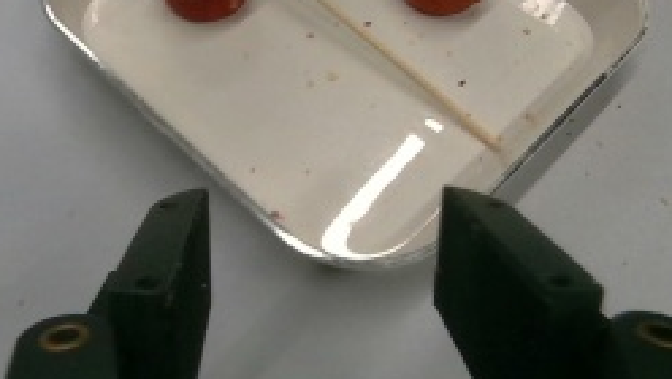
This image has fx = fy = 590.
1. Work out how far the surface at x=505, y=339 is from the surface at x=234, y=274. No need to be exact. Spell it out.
eighty-six millimetres
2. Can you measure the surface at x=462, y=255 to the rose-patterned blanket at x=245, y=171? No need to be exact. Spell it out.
not in frame
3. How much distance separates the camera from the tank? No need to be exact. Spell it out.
tank not found
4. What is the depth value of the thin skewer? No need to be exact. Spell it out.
one hundred ninety-nine millimetres
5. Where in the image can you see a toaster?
no toaster in this image
